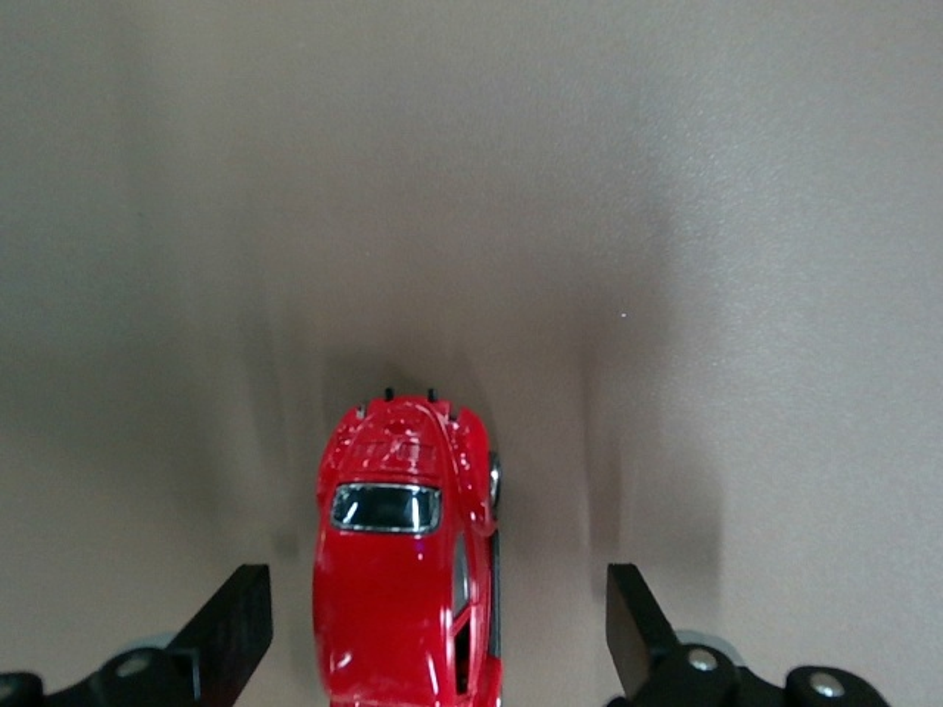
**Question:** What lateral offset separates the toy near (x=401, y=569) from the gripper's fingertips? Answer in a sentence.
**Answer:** To be in line with the toy near (x=401, y=569), the fingertips should slide 0.6 centimetres to the left.

